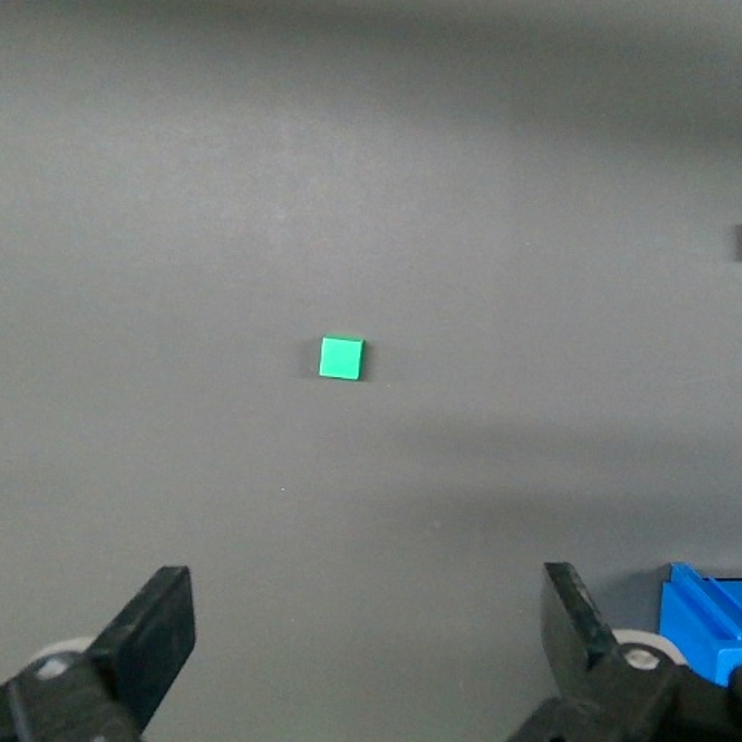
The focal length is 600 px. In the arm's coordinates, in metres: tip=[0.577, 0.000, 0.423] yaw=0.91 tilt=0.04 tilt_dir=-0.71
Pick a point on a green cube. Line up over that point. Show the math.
Green cube: pixel (342, 351)
Where the gripper would land: (397, 383)
Gap right in the picture ≈ -0.050 m
Gap up in the picture ≈ 0.036 m
Picture right, in the arm's axes = (cos(yaw), sin(yaw)) = (cos(0.91), sin(0.91)) = (0.614, 0.790)
Picture up, in the arm's axes = (-sin(yaw), cos(yaw)) = (-0.790, 0.614)
Move = gap right × picture right + gap up × picture up = -0.050 × (0.614, 0.790) + 0.036 × (-0.790, 0.614) = (-0.059, -0.017) m
New position = tip + move = (0.577, 0.000) + (-0.059, -0.017) = (0.518, -0.017) m
Length of the move = √((-0.059)² + (-0.017)²) = 0.061 m
Already lined up (within 0.02 m)? 0.061 ≥ 0.02, so no
